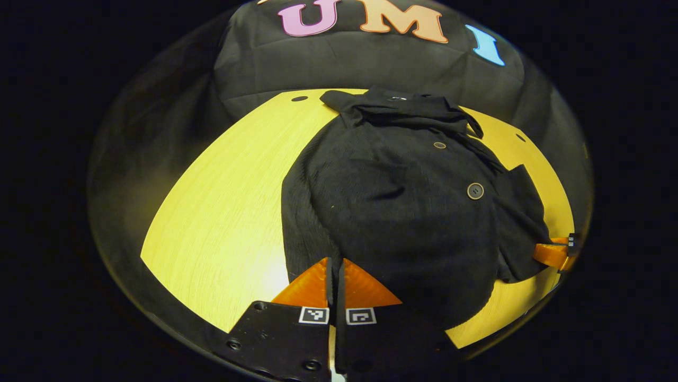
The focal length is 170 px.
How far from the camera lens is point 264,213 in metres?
0.18

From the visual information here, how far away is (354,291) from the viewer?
8.7cm

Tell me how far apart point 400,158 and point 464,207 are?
105 mm

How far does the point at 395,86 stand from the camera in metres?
0.50

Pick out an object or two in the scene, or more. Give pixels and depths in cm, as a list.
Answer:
- garment (402, 212): 15.3 cm

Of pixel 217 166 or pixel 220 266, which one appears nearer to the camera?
pixel 220 266

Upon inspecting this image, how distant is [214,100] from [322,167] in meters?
0.85

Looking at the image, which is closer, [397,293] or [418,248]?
[397,293]

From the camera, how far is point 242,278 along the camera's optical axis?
0.411 feet

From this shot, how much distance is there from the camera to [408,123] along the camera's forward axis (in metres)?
0.25

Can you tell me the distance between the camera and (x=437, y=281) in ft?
0.34

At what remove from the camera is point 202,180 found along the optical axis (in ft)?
0.75

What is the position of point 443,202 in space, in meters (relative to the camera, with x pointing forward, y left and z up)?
(0.151, -0.110, -0.012)

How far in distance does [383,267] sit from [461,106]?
741mm

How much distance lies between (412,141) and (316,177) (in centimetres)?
16.0

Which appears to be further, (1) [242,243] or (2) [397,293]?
(1) [242,243]

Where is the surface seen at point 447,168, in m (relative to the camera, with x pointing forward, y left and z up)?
(0.183, -0.141, 0.035)

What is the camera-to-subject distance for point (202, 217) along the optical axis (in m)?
0.18
